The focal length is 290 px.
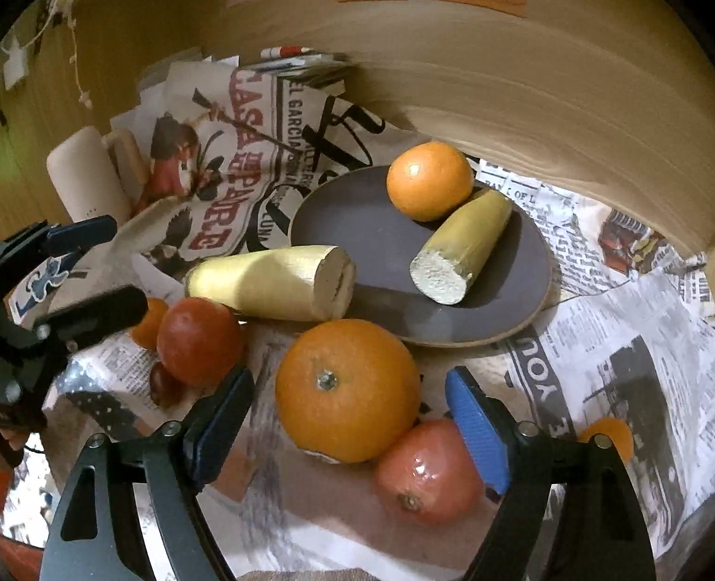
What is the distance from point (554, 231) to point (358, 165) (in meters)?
0.221

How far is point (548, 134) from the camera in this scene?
0.221 metres

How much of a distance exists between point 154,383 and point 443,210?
0.711 feet

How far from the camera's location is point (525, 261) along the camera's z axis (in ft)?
0.617

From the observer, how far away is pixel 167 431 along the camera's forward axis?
63 millimetres

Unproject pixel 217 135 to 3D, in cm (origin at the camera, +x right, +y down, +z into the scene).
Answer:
(-15.4, -17.5, 26.2)

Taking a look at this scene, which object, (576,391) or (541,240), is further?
(541,240)

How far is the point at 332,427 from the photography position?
0.316 feet

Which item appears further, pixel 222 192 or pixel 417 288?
pixel 222 192

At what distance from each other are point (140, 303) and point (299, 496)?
0.362ft

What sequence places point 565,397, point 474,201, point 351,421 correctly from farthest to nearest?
point 474,201 → point 565,397 → point 351,421

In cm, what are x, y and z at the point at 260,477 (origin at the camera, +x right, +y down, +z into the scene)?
(-4.6, 8.9, 11.1)

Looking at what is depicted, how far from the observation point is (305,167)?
0.281 meters

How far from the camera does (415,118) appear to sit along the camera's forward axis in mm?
290

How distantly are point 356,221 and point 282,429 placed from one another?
0.162 metres

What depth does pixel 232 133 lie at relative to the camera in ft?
0.848

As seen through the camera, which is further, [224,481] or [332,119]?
[332,119]

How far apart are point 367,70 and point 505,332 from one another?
12.35 inches

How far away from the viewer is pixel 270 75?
0.667ft

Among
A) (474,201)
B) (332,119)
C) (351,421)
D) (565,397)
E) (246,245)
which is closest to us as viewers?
(351,421)

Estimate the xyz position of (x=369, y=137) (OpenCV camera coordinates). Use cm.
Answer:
(1.4, -16.0, 27.2)

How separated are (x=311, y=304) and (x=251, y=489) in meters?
0.095

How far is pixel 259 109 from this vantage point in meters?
0.228
